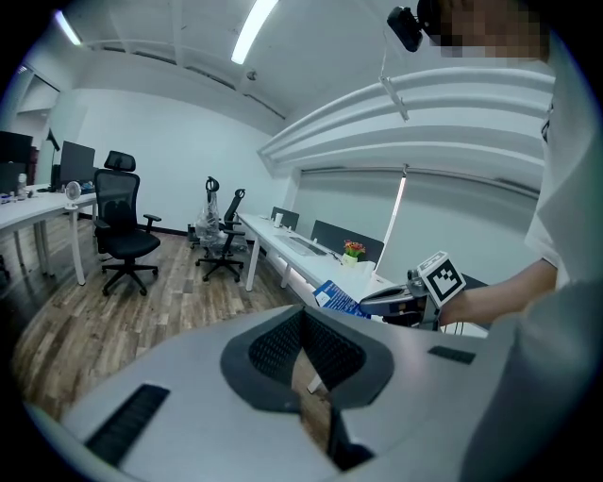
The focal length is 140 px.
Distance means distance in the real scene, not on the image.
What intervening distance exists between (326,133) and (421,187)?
4.232 feet

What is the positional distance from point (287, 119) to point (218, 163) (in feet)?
6.270

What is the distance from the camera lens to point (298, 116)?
2341 millimetres

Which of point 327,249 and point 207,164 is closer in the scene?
point 327,249

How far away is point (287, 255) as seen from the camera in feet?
3.073

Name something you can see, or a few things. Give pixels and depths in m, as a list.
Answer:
- wrapper [337,298]: 0.263 m

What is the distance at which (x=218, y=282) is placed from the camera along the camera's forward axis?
1536 mm

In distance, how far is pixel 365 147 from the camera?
50.55 inches

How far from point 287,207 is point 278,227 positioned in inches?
31.28

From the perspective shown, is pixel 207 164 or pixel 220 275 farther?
pixel 207 164

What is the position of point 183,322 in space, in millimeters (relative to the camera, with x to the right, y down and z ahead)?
(-933, 650, 858)

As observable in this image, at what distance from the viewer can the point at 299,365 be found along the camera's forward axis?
88.2 centimetres

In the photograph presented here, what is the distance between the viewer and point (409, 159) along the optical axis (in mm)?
994

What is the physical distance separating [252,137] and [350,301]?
335.9 centimetres

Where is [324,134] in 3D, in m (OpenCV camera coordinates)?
(0.292, -1.384, 1.577)

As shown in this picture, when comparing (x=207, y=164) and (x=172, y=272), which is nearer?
(x=172, y=272)

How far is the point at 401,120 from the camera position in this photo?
839 millimetres

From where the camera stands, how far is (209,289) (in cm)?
136.8
